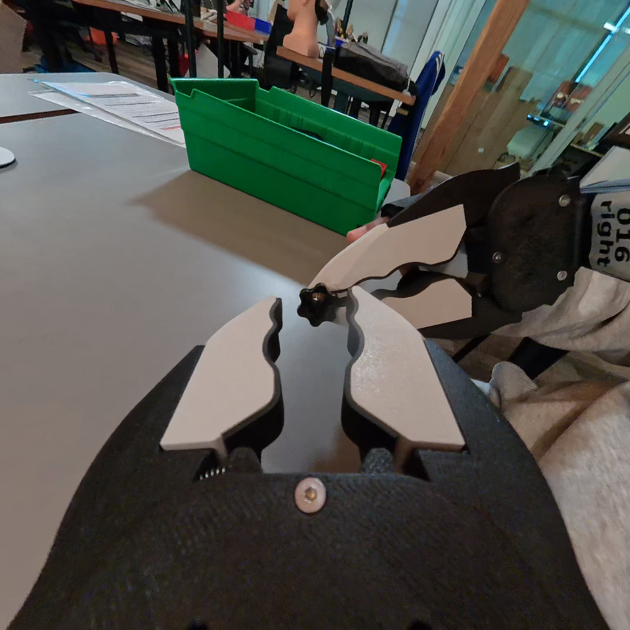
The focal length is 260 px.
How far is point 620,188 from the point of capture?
0.393ft

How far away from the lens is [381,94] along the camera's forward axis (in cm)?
139.3

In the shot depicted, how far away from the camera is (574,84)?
3.750 metres

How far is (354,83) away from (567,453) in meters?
1.718

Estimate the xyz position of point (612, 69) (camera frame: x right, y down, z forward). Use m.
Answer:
(2.757, -2.271, 2.447)

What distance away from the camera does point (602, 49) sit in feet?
11.668

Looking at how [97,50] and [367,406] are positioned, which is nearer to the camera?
[367,406]

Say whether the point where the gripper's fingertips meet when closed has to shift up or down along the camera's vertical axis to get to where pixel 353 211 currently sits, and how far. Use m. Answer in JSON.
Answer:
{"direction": "up", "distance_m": 0.127}

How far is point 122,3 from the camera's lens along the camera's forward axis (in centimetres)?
158.5

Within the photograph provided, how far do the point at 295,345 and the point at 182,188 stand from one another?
284 mm

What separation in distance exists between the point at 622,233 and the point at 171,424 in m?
0.195

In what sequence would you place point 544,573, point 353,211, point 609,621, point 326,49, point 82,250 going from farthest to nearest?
point 326,49 > point 353,211 > point 82,250 > point 609,621 > point 544,573

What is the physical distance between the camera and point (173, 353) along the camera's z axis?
0.638 feet

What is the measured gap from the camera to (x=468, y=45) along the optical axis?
13.239ft

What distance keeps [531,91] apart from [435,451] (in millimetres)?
5939

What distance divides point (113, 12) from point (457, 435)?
279.9 cm

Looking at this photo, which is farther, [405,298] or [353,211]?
[353,211]

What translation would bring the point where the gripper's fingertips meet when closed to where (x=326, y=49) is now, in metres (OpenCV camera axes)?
(0.058, -1.289, 1.149)

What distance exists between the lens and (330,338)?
0.796ft

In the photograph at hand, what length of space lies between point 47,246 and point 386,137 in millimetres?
481

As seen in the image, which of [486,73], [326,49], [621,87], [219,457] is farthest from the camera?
[621,87]

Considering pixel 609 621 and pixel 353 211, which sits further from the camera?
pixel 353 211

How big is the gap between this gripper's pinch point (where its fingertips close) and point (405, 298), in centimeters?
5.3

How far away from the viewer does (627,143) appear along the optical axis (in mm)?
560

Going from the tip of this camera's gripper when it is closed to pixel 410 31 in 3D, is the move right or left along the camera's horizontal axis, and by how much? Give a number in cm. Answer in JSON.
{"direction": "right", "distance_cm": 168.5}

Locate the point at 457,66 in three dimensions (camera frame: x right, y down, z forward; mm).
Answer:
(2193, -3810, 4057)

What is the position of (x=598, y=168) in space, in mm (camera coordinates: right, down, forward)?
(2358, -1221, 2202)
